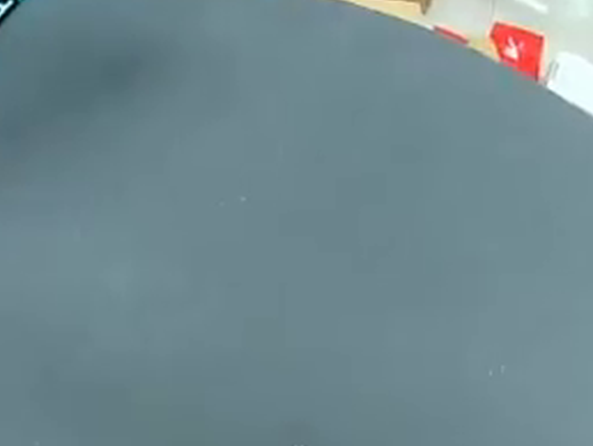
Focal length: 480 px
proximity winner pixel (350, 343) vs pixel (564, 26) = pixel (350, 343)
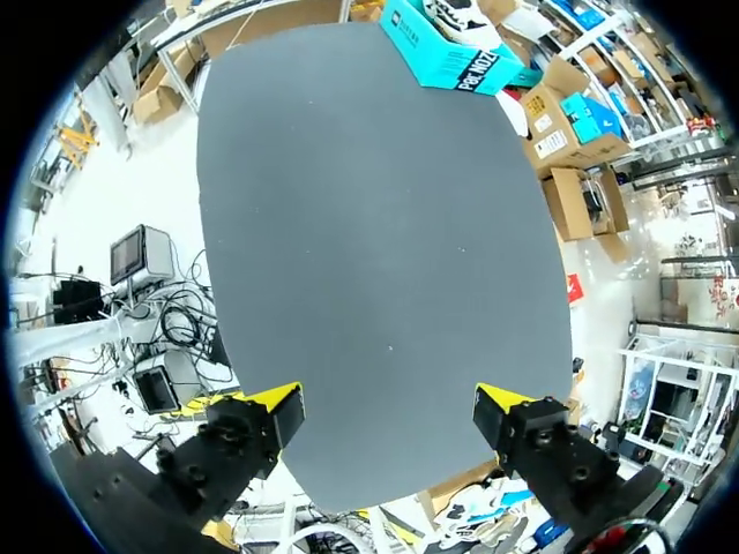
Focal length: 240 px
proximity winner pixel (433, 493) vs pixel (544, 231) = pixel (544, 231)
